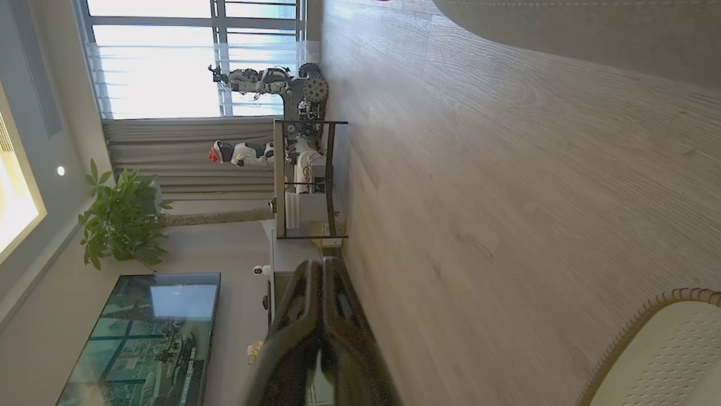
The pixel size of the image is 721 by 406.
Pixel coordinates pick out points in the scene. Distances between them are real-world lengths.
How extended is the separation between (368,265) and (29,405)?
226.7 cm

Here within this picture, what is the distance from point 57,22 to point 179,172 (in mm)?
1711

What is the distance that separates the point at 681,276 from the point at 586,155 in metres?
0.22

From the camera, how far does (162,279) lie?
303.3 cm

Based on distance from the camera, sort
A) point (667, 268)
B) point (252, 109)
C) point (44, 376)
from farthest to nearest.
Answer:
point (252, 109), point (44, 376), point (667, 268)

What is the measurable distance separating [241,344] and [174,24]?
3.09 metres

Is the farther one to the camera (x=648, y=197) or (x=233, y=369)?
(x=233, y=369)

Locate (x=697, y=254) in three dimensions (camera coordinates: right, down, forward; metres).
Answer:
(0.394, 0.061, 0.494)

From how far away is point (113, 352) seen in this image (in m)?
2.46

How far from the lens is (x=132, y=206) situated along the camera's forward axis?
3.42 m

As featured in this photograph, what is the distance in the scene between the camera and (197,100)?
3855 millimetres

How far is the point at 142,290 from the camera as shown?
2.93 meters

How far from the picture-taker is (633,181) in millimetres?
575

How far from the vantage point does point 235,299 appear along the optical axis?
288.7 centimetres

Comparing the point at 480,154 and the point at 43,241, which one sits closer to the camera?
the point at 480,154

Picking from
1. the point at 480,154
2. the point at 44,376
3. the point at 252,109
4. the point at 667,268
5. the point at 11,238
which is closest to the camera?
the point at 667,268

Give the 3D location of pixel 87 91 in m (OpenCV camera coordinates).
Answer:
(-2.661, -1.093, 3.521)

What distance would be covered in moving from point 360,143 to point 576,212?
161.8cm

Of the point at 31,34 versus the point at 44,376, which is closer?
the point at 44,376

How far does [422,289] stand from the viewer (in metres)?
1.38

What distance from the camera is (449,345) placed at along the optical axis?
1170 millimetres

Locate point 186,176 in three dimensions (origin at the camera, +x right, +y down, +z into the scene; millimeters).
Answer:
(-1818, -276, 3906)

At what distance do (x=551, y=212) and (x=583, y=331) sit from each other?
0.664ft
